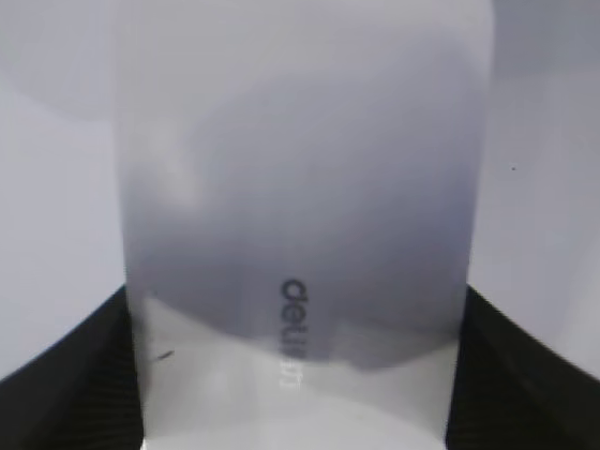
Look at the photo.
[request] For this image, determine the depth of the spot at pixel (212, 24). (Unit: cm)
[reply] 8.0 cm
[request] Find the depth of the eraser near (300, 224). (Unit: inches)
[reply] 3.5 in
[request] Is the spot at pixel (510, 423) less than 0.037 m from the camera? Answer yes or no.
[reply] No
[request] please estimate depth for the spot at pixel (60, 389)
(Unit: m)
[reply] 0.075 m
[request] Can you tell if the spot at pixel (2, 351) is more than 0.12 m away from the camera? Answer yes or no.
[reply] Yes
